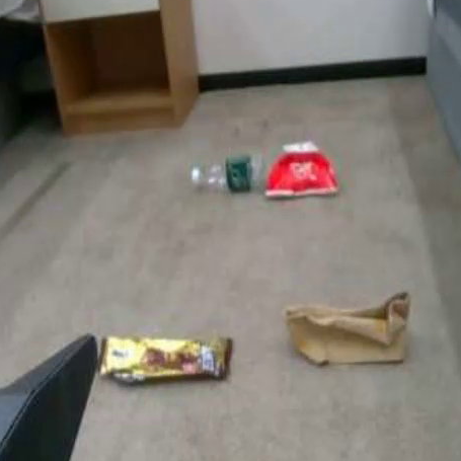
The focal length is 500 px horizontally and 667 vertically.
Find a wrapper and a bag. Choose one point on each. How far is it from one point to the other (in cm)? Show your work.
Wrapper: at (166, 357), depth ≈ 76.8 cm
Bag: at (350, 331), depth ≈ 73.2 cm
Offset across the image ≈ 27.6 cm
Depth offset = 76.8 − 73.2 = 3.6 cm
Total distance = √(offset across the image² + depth offset²) = √(27.6² + 3.6²) = 27.8 cm
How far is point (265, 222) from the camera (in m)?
1.086
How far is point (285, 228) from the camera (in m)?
1.063
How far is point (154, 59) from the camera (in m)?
1.819
